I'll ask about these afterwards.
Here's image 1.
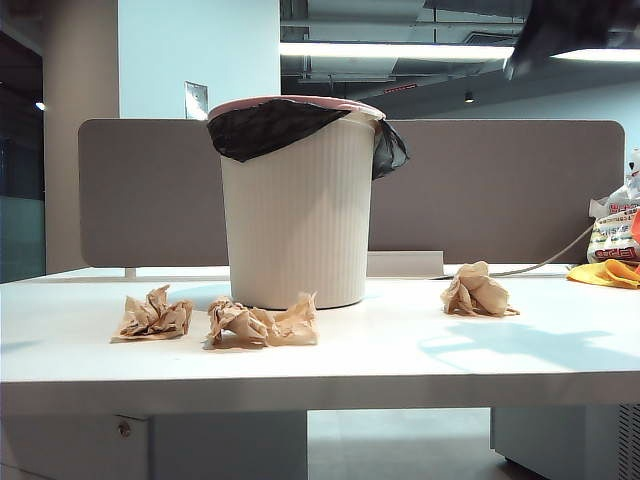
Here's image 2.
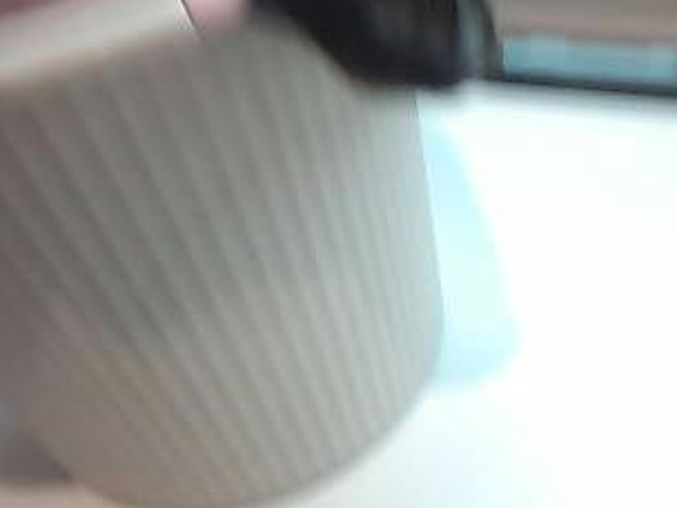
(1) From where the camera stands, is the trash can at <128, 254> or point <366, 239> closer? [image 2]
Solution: The trash can at <128, 254> sits closer.
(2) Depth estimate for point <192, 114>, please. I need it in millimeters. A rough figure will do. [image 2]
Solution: Depth: 273 mm.
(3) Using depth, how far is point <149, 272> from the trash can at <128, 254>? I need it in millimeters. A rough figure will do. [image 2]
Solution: 11 mm
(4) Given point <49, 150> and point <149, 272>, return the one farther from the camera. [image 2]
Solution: Point <149, 272> is the farther one.
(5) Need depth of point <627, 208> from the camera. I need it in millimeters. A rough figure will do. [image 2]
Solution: I'd say 505 mm.
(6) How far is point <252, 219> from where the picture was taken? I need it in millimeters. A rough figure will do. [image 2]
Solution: Point <252, 219> sits about 313 mm away.
